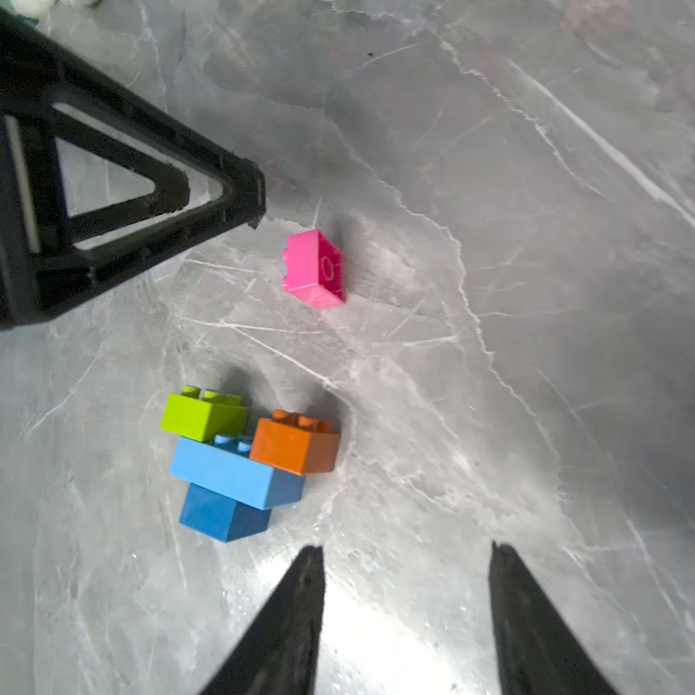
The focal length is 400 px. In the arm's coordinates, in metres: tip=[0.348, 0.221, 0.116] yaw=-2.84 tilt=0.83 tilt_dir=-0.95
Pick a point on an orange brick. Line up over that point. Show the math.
Orange brick: pixel (294, 443)
Going straight down, the gripper lands at: (468, 525)
Gap right in the picture ≈ -0.077 m
Gap up in the picture ≈ 0.035 m
Picture right, in the arm's axes = (cos(yaw), sin(yaw)) = (cos(-2.84), sin(-2.84)) = (-0.955, -0.297)
Picture up, in the arm's axes = (-sin(yaw), cos(yaw)) = (0.297, -0.955)
Move = gap right × picture right + gap up × picture up = -0.077 × (-0.955, -0.297) + 0.035 × (0.297, -0.955) = (0.084, -0.011) m
Target = tip + move = (0.348, 0.221) + (0.084, -0.011) = (0.432, 0.210) m
Length of the move = √(0.084² + (-0.011)²) = 0.085 m
Lined up before moving (within 0.02 m)? 0.085 ≥ 0.02, so no
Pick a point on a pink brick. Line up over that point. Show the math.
Pink brick: pixel (314, 259)
Going straight down, the gripper lands at: (468, 525)
Gap right in the picture ≈ -0.070 m
Gap up in the picture ≈ 0.124 m
Picture right, in the arm's axes = (cos(yaw), sin(yaw)) = (cos(-2.84), sin(-2.84)) = (-0.955, -0.297)
Picture up, in the arm's axes = (-sin(yaw), cos(yaw)) = (0.297, -0.955)
Move = gap right × picture right + gap up × picture up = -0.070 × (-0.955, -0.297) + 0.124 × (0.297, -0.955) = (0.104, -0.098) m
Target = tip + move = (0.348, 0.221) + (0.104, -0.098) = (0.452, 0.123) m
Length of the move = √(0.104² + (-0.098)²) = 0.143 m
Lined up before moving (within 0.02 m)? 0.143 ≥ 0.02, so no
